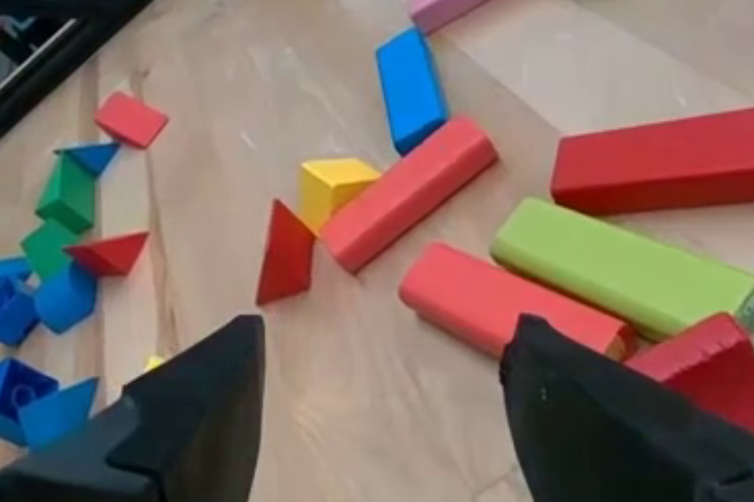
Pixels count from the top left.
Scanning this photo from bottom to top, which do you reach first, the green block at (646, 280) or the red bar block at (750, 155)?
the green block
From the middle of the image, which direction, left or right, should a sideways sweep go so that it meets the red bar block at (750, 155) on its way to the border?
right
